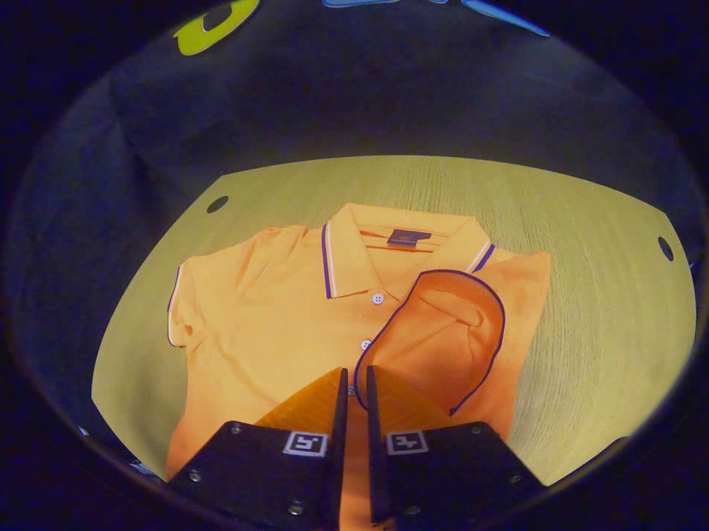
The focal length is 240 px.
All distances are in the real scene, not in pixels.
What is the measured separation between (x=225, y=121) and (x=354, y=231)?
47.2cm

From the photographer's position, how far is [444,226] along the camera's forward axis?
0.250m

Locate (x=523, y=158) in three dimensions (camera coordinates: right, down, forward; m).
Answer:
(0.279, -0.212, 0.298)

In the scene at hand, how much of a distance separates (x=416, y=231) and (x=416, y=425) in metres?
0.219

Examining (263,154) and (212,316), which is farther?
(263,154)

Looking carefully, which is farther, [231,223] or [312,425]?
[231,223]

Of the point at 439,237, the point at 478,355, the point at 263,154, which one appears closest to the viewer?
the point at 478,355

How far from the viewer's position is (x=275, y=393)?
17.9 cm

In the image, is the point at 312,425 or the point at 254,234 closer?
the point at 312,425

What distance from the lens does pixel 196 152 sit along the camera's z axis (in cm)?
51.7

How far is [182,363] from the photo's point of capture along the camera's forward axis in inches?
8.98

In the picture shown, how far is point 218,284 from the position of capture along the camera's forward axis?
27.4 centimetres

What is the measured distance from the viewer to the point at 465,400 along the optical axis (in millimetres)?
139

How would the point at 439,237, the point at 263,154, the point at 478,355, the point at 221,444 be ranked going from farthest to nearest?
the point at 263,154, the point at 439,237, the point at 478,355, the point at 221,444

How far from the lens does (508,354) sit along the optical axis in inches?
5.93

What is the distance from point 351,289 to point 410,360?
9.3 centimetres

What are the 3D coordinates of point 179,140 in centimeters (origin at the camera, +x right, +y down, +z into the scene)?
(-50.0, -43.5, 47.9)

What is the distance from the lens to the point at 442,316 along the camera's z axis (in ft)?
0.617

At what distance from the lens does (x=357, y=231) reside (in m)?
0.270

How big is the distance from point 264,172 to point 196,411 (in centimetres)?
55.9

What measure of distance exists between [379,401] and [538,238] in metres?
0.250

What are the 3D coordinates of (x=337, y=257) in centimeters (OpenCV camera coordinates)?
(-1.8, -1.1, 25.5)
